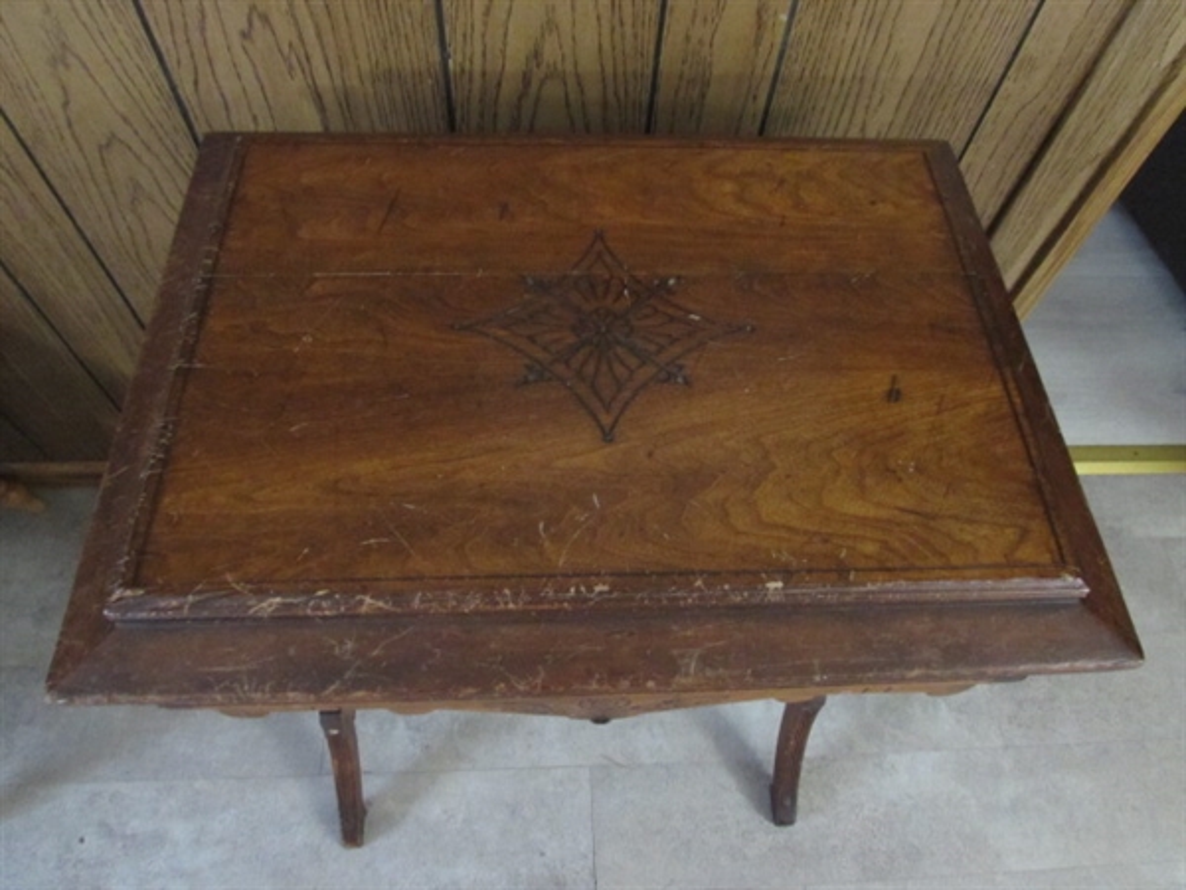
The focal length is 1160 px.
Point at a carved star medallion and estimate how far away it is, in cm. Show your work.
Position in the image: (601, 333)
Edge pixels: (459, 325), (750, 329)
Apparent span = √((750 − 459)² + (329 − 325)²) = 291 px
Physical span ≈ 23.0 cm
Distance from the camera = focal length × physical span / apparent span = 1160 × 23.0 / 291 = 91.7 cm
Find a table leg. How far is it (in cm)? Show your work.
Position in the image: (346, 772)
Edge pixels: (337, 711), (356, 845)
Apparent span = √((356 − 337)² + (845 − 711)²) = 135 px
Physical span ≈ 13.2 cm
Distance from the camera = focal length × physical span / apparent span = 1160 × 13.2 / 135 = 113.4 cm
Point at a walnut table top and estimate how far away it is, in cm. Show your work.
Position in the image: (580, 436)
Edge pixels: (113, 451), (1054, 428)
Apparent span = √((1054 − 113)² + (451 − 428)²) = 941 px
Physical span ≈ 69.6 cm
Distance from the camera = focal length × physical span / apparent span = 1160 × 69.6 / 941 = 85.8 cm
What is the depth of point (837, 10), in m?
1.03
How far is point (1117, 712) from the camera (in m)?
1.37
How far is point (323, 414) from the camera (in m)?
0.86
